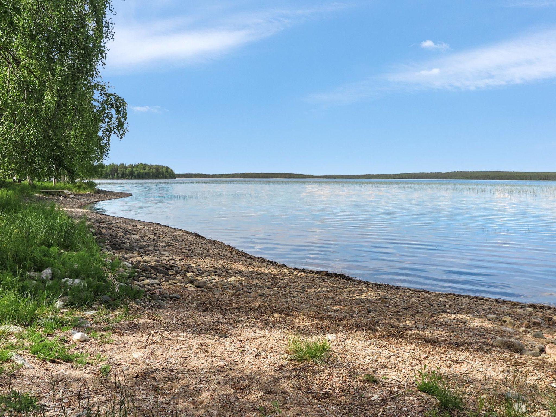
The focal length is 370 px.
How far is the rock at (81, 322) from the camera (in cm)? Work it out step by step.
Edge pixels: (74, 321), (91, 323)
Physical size: about 28.8 cm
Size in the image = sqrt((91 - 74)^2 + (323 - 321)^2) = 17 px
Depth = focal length * physical size / size in the image = 370 * 28.8 / 17 = 626.8 cm
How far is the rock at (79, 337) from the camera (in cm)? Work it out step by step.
Edge pixels: (72, 338), (89, 338)
Physical size: about 26.0 cm
Size in the image = 89 - 72 = 17 px
Depth = focal length * physical size / size in the image = 370 * 26.0 / 17 = 565.9 cm
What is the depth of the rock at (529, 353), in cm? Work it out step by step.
Edge pixels: (521, 352), (541, 353)
Physical size: about 33.1 cm
Size in the image = sqrt((541 - 521)^2 + (353 - 352)^2) = 20 px
Depth = focal length * physical size / size in the image = 370 * 33.1 / 20 = 612.4 cm
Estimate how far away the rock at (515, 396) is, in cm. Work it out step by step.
Edge pixels: (504, 394), (524, 398)
Physical size: about 24.4 cm
Size in the image = sqrt((524 - 504)^2 + (398 - 394)^2) = 20 px
Depth = focal length * physical size / size in the image = 370 * 24.4 / 20 = 451.4 cm
